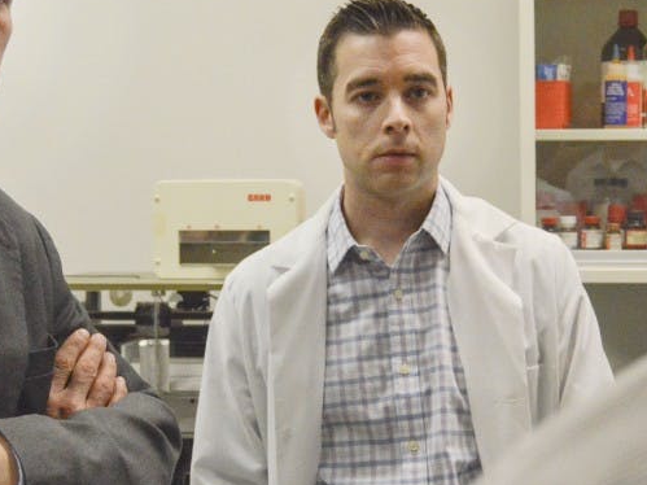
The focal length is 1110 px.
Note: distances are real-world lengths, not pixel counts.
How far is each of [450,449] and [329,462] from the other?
8.2 inches

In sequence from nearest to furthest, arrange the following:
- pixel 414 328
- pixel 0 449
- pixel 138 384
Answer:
pixel 0 449
pixel 138 384
pixel 414 328

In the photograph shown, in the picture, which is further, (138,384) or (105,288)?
(105,288)

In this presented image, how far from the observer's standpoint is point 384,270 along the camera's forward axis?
2015mm

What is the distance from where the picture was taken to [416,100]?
208 centimetres

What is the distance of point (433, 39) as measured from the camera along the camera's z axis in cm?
213

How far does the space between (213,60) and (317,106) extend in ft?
3.06

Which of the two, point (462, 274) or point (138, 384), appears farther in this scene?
point (462, 274)

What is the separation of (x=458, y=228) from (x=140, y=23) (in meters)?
1.46

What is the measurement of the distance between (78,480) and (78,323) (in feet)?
1.05

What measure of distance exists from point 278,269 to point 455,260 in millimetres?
326

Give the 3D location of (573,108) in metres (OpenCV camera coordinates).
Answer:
(0.61, -0.33, 2.72)

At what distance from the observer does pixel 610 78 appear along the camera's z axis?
269 centimetres

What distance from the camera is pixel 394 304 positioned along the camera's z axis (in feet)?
6.52

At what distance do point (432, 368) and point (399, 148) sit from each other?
40cm

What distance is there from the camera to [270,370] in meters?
1.96

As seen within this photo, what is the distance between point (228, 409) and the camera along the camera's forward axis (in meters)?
2.02

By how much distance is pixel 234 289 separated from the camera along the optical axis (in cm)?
209

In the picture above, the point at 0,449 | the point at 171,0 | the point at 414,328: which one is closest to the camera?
the point at 0,449

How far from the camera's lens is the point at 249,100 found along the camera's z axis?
3.10 meters

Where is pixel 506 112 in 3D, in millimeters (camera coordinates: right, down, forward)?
(498, -355, 3026)

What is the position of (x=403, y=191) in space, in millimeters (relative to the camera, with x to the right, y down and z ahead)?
(147, -94, 2035)

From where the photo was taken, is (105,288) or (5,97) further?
(5,97)
